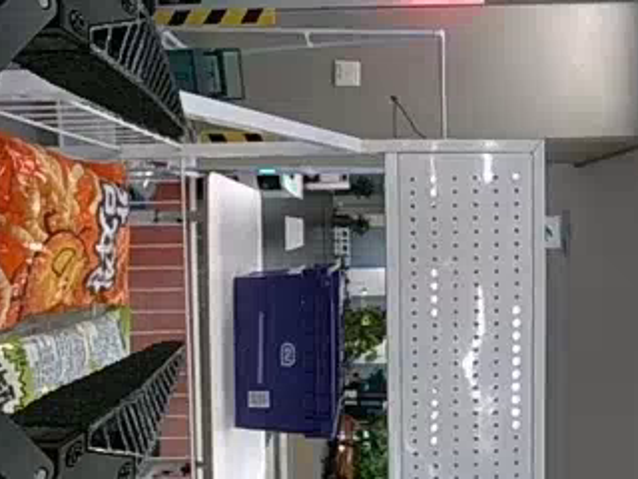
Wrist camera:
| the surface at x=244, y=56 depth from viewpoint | 2.220 meters |
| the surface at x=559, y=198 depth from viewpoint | 2.974 meters |
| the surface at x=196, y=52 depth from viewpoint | 1.841 meters |
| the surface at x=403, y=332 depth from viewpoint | 0.507 meters |
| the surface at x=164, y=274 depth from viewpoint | 1.565 meters |
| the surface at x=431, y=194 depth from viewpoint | 0.494 meters |
